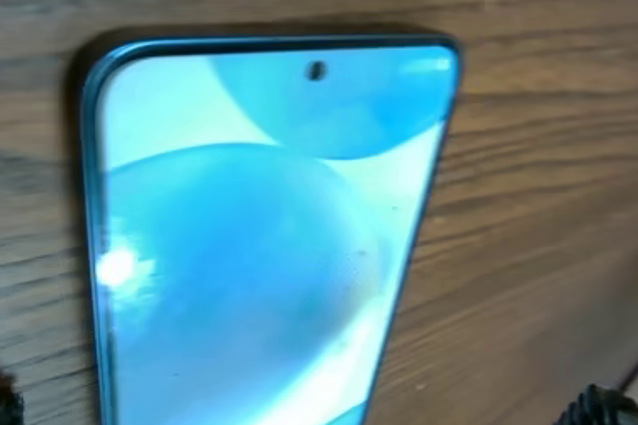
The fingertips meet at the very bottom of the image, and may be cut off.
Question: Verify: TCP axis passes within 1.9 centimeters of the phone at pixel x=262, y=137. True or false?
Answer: false

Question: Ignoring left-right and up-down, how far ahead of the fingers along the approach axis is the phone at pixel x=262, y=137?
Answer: 0.6 inches or so.

